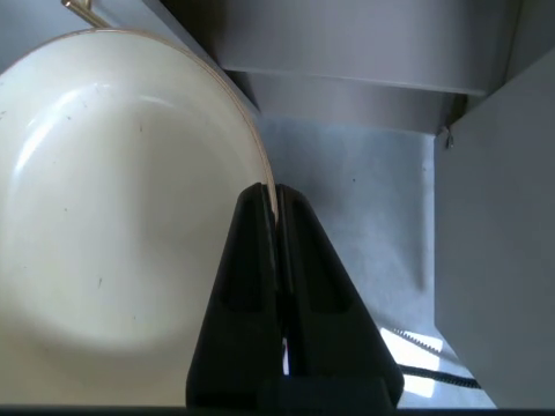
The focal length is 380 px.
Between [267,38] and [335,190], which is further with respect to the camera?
[335,190]

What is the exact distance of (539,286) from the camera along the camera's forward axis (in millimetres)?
343

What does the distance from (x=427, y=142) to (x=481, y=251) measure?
0.44 m

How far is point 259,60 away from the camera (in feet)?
1.86

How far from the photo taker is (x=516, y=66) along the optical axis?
46.4cm

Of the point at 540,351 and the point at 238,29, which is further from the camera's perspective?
the point at 238,29

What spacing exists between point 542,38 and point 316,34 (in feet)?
0.89

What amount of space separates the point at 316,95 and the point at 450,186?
328 mm

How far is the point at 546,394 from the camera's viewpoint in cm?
32.8

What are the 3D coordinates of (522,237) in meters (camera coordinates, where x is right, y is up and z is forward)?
(0.231, -0.028, 0.380)

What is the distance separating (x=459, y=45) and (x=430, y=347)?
0.67 m

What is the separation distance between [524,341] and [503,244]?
0.337 feet

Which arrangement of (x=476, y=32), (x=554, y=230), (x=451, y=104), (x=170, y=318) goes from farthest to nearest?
(x=451, y=104) > (x=476, y=32) > (x=554, y=230) > (x=170, y=318)

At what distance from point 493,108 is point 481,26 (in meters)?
0.11

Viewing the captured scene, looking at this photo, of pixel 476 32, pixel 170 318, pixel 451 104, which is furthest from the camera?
pixel 451 104

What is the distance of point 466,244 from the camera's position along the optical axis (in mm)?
558

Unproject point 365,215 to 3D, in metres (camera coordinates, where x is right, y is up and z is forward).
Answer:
(0.209, -0.018, 0.926)

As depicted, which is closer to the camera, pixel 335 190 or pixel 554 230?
pixel 554 230

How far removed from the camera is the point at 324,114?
0.81 m

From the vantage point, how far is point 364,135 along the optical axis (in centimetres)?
90.7

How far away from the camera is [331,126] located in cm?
92.1

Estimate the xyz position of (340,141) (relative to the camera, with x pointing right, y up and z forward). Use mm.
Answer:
(149, 159, 922)

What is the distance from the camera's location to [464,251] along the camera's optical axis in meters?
0.57
